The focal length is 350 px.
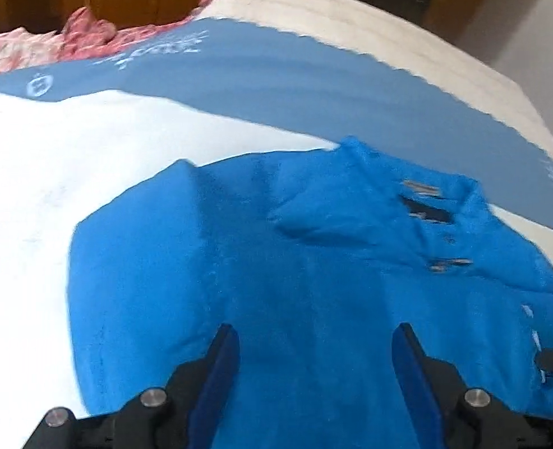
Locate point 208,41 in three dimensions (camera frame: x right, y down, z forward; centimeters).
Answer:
(-10.5, -26.7, 44.5)

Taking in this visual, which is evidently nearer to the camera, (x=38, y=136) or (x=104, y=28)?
(x=38, y=136)

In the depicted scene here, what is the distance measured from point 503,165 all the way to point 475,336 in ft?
1.28

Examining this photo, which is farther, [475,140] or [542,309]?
[475,140]

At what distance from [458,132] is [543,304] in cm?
32.5

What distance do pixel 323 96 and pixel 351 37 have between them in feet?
0.96

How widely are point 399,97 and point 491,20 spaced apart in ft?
6.68

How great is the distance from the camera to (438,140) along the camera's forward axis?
450 millimetres

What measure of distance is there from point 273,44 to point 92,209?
15.21 inches

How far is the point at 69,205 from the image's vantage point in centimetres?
24.2

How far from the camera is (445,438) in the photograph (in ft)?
0.19

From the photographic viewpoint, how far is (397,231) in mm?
278

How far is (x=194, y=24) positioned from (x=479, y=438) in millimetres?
588

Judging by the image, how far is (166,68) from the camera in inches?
14.83

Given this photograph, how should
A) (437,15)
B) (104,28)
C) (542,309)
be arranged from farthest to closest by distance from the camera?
(437,15) → (104,28) → (542,309)

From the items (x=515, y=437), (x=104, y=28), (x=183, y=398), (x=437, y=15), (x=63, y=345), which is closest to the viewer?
(x=515, y=437)

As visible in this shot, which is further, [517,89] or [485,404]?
[517,89]

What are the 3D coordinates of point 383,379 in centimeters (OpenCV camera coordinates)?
(6.5, 9.6, 18.9)

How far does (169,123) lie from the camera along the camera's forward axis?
32.1 cm

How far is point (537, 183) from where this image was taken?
1.633ft

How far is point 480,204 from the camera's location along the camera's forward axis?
13.53 inches

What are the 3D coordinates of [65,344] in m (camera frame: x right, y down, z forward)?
(-0.141, 0.074, 0.183)

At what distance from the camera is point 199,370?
8.9cm
